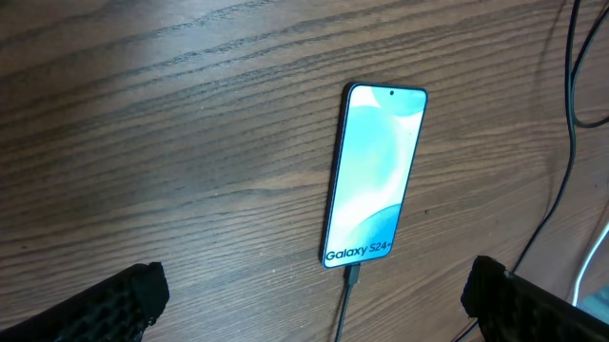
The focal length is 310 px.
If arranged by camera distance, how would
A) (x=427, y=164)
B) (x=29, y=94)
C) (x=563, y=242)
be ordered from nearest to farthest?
(x=29, y=94), (x=427, y=164), (x=563, y=242)

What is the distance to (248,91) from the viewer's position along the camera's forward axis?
192 mm

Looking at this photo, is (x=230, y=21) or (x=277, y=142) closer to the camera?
(x=230, y=21)

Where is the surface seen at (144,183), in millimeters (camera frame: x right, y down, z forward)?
(-97, 7, 186)

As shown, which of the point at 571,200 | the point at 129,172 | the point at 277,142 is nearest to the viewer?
the point at 129,172

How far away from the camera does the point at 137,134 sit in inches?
6.87

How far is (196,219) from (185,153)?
0.048 metres

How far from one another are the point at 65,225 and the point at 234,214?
0.098m

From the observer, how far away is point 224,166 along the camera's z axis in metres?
0.203

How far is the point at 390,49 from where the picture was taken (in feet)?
0.740

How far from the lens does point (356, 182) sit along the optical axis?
24.7 cm

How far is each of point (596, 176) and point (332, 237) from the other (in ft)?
1.494

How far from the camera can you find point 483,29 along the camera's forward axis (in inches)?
10.14

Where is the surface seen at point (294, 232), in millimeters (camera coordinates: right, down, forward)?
(-9, 48, 249)

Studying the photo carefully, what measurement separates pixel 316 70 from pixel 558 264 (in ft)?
1.848

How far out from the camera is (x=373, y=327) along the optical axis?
1.138 ft

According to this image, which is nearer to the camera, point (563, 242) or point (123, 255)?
point (123, 255)

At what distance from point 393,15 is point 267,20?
0.093 metres

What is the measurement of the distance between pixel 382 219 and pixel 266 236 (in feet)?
0.343

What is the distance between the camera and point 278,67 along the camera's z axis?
19.5cm

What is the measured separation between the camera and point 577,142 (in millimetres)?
395

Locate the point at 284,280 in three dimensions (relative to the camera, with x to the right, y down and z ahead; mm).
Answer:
(-18, 92, 263)

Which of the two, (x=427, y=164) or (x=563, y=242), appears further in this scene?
(x=563, y=242)
